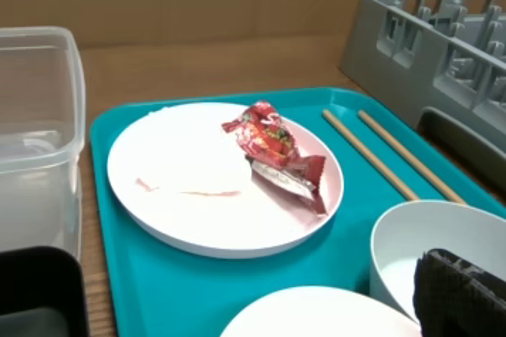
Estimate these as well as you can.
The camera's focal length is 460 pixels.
Prompt: how far ahead of the gripper tips is the bowl at (x=421, y=225) along its axis
Round it.
Response: Around 17 cm.

Prompt: Teleop check — nudging the hand 16 cm forward, would it still be short of the red wrapper at (x=267, y=144)? (Y/N)
Response: Y.

Prompt: Need to know: does aligning with the small plate at (x=222, y=225) require a leftward move of the jaws? (Y/N)
Response: N.

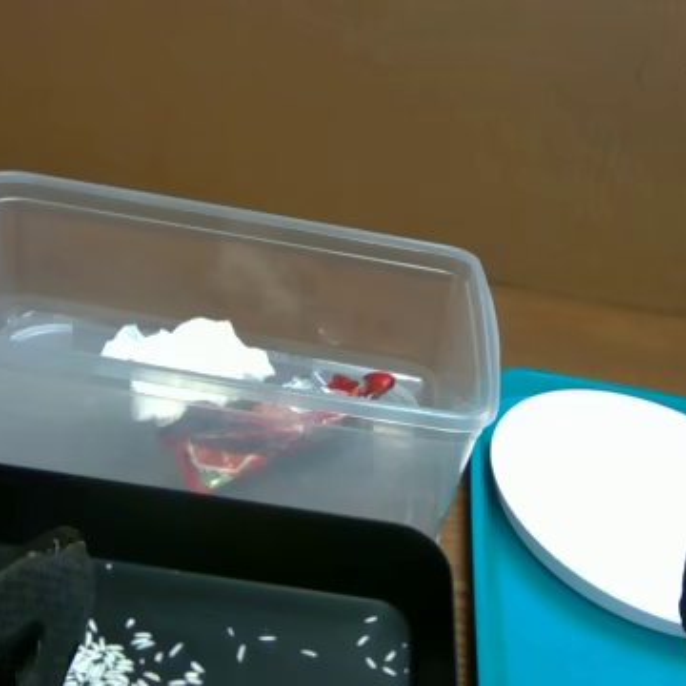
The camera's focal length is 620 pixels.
Prompt: how far ahead of the gripper tips is the teal tray at (x=555, y=641) along its axis
Round it.
Response: Around 12 cm.

Prompt: Teleop check — nudging the hand 9 cm forward, would it still be short of the black tray at (x=263, y=570)? (Y/N)
Response: Y.

Prompt: Need to know: does aligning with the teal tray at (x=555, y=641) require a leftward move of the jaws? (Y/N)
Response: N.

